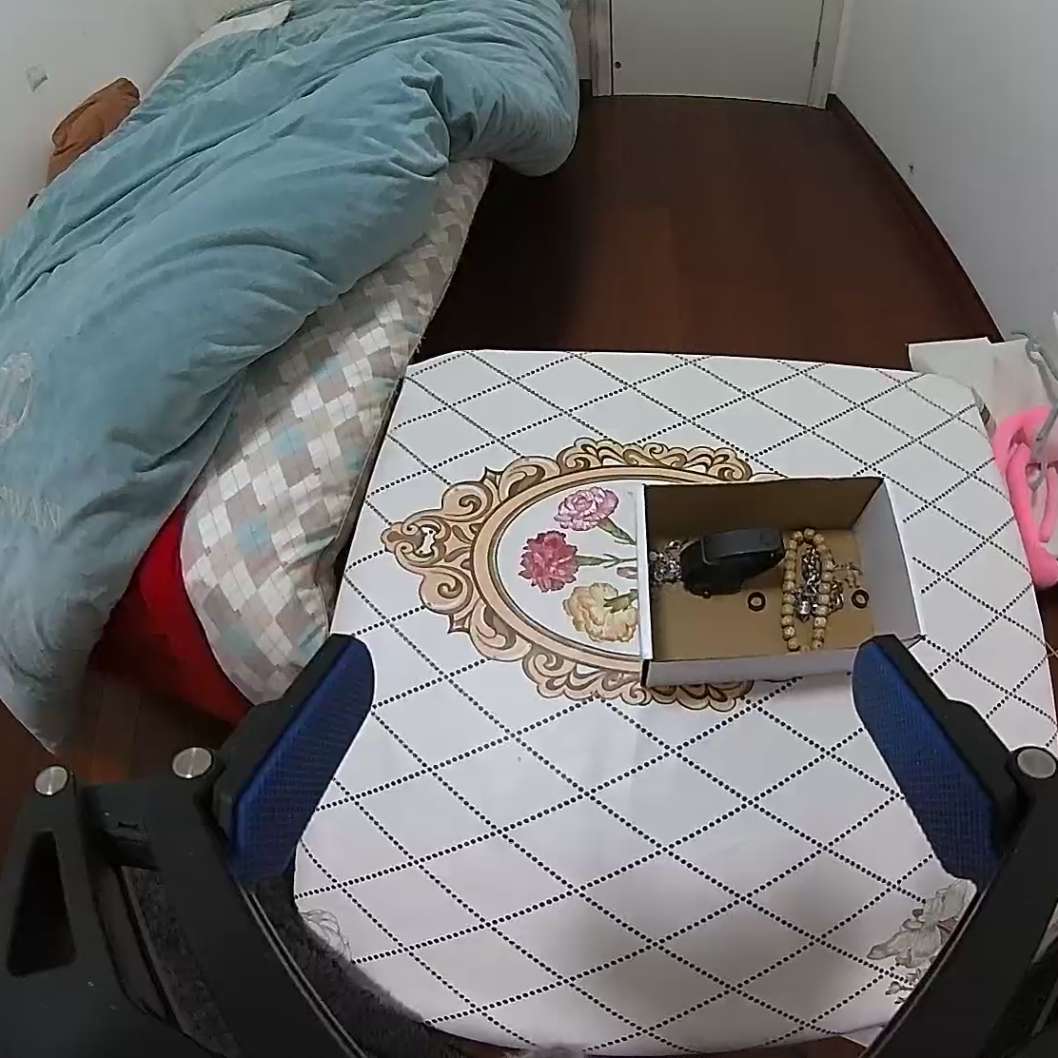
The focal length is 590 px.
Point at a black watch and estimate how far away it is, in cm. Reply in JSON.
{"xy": [727, 561], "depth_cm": 38.4}
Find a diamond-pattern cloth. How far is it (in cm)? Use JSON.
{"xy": [604, 819], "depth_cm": 33.1}
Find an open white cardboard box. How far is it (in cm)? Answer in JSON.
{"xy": [900, 554], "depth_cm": 35.8}
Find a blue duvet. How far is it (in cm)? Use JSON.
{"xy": [158, 296], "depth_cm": 36.2}
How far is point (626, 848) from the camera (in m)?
0.319
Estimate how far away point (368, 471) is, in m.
0.509
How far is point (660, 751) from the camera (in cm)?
35.6
